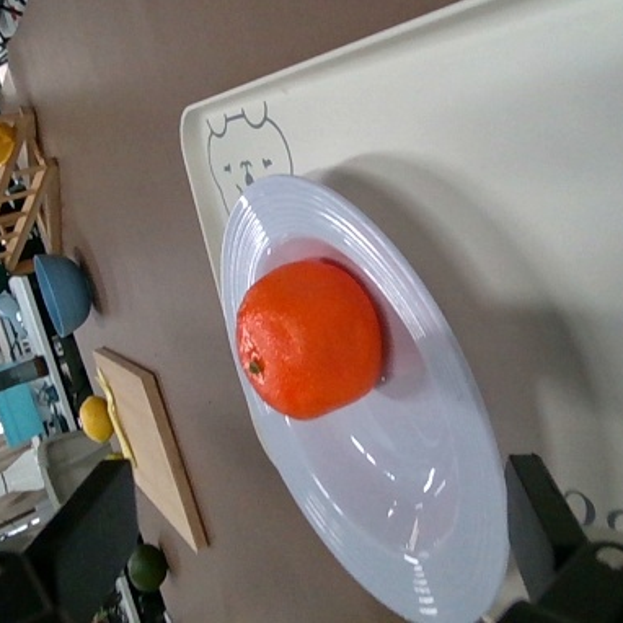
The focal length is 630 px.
You point straight at the plate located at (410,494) after moving 4 cm right and 10 cm down.
The orange lies roughly 11 cm from the fingertips.
The plate sits 33 cm from the camera.
